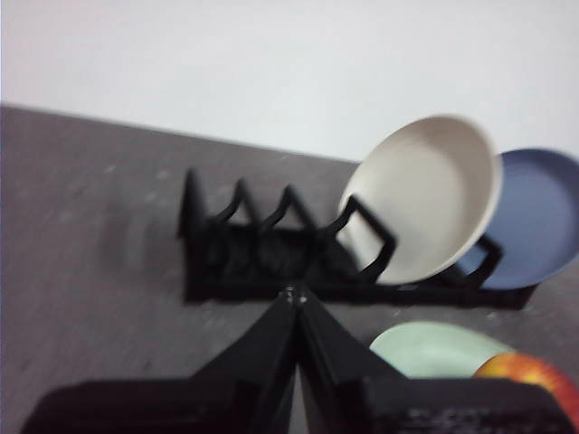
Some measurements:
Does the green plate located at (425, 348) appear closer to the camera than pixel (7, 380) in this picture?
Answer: no
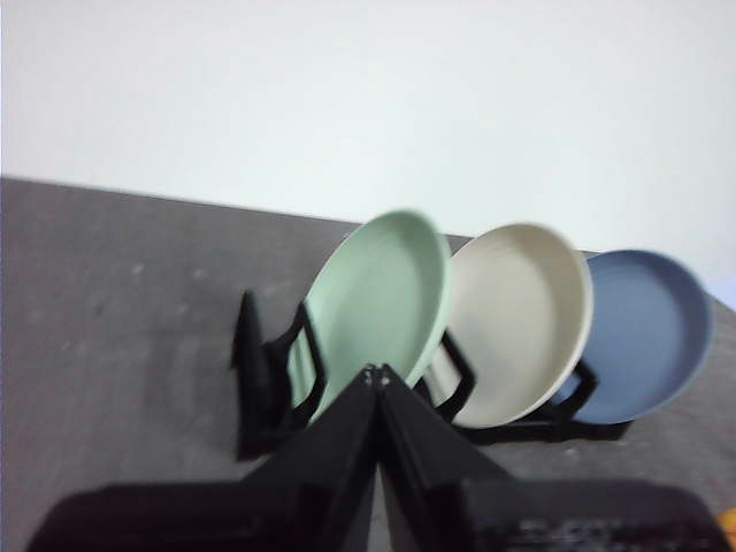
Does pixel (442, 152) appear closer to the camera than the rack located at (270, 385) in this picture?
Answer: no
